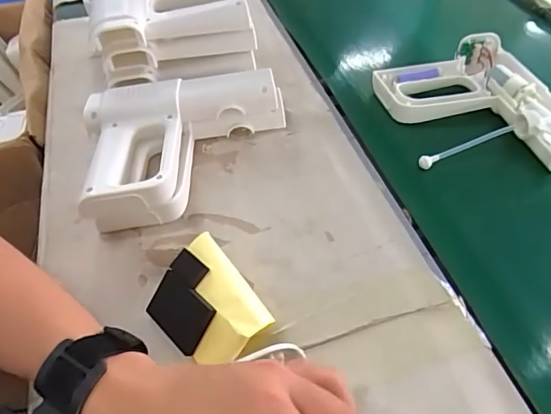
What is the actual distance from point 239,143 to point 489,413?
35.7 cm

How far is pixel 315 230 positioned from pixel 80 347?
0.237 metres

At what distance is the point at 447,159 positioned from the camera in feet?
1.688

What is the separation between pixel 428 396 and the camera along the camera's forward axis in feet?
1.133

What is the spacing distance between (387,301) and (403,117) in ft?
0.851

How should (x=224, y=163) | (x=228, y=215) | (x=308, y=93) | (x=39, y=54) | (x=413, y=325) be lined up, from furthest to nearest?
(x=39, y=54) → (x=308, y=93) → (x=224, y=163) → (x=228, y=215) → (x=413, y=325)

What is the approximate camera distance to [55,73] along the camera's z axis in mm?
655

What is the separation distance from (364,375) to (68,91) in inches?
20.59

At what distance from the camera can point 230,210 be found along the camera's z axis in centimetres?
47.8

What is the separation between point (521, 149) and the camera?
518 millimetres

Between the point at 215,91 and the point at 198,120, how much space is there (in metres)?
0.038

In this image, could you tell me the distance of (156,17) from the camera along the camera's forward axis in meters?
0.535

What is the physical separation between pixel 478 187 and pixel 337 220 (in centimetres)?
17.4

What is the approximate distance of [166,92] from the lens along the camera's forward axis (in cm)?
51.9

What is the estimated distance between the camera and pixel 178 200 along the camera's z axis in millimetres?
465

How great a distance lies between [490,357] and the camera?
0.362m

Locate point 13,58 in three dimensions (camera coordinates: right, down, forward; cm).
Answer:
(-46.9, -26.6, 84.8)

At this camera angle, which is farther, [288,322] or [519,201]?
[519,201]

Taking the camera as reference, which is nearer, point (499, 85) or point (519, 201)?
point (519, 201)

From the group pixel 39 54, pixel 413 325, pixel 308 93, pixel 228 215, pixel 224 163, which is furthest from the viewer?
pixel 39 54

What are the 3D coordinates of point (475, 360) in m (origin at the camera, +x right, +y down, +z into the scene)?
(0.149, 0.115, 0.359)

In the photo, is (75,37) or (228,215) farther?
(75,37)

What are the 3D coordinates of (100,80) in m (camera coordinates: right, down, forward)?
(-0.243, -0.177, 0.658)
